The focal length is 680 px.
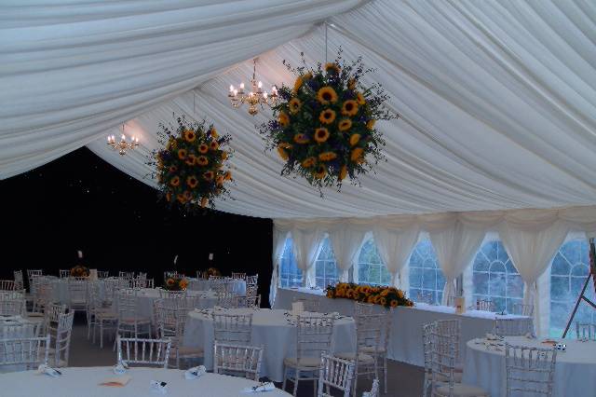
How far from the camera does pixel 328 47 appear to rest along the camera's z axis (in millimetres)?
6934

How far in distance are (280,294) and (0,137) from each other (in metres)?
9.69

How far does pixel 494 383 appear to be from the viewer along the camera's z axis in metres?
6.16

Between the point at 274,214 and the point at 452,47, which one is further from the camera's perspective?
the point at 274,214

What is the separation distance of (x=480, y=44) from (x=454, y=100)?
117 cm

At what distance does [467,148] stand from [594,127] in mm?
1934

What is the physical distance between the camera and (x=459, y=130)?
699cm

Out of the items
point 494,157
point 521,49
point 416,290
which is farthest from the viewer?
point 416,290

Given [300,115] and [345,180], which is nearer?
[300,115]

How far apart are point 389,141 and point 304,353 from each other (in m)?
2.64

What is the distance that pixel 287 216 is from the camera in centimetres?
1567

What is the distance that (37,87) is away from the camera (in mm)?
3779

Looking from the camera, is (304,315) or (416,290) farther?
(416,290)

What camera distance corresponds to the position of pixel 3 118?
4035 millimetres

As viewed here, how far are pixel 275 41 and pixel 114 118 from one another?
1.68 m

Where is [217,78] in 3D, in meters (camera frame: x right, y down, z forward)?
(-1.10, -1.63, 9.19)

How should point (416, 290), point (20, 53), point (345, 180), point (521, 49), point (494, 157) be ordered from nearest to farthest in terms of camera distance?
point (20, 53), point (521, 49), point (494, 157), point (345, 180), point (416, 290)

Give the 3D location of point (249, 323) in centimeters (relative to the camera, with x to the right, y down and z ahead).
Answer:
(-54, 137, 741)

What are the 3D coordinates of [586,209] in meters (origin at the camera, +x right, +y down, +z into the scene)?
(3.99, 0.15, 9.36)

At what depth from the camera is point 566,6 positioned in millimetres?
4164

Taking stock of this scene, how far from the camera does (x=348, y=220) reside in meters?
14.1

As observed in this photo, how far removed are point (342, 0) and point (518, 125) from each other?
82.4 inches

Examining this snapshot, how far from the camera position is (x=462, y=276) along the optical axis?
11547 millimetres
